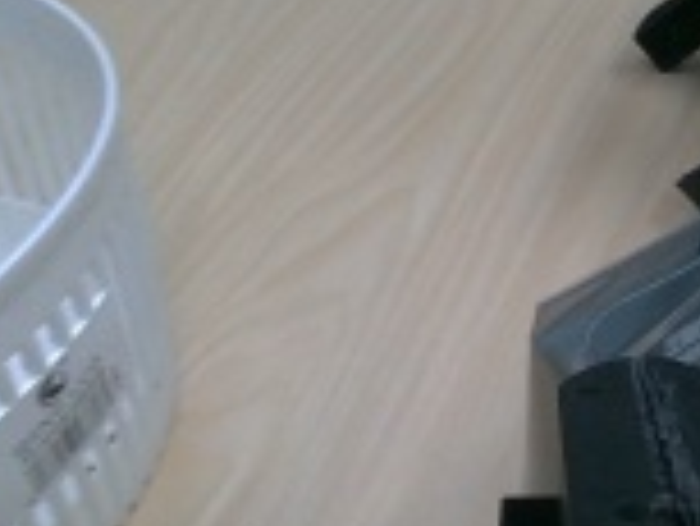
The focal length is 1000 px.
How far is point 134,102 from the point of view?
0.402 metres

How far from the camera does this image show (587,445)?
0.093m

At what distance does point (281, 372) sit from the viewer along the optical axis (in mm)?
301

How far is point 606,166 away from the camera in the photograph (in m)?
0.366

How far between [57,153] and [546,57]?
0.702 ft

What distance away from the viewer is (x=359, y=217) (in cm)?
35.1

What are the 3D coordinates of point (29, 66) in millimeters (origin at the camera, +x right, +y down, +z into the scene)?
(-76, -47, 271)

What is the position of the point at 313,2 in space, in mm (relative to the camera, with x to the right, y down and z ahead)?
(-13, -111, 452)

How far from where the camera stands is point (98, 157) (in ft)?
0.693

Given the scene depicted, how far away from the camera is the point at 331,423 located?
287mm

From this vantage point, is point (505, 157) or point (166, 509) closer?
point (166, 509)

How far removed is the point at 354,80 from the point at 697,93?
13.9 centimetres

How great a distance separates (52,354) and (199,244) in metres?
0.136

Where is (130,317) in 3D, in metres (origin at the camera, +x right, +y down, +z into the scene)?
(-0.048, 0.013, 0.237)

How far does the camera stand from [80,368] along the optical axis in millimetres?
218

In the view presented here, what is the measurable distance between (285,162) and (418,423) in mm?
127

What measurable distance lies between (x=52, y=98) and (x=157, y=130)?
0.118 meters

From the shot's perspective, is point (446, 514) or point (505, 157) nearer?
point (446, 514)

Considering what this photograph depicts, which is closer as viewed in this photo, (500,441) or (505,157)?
(500,441)

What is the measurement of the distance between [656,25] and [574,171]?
8.1 centimetres

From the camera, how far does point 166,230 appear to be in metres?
0.349
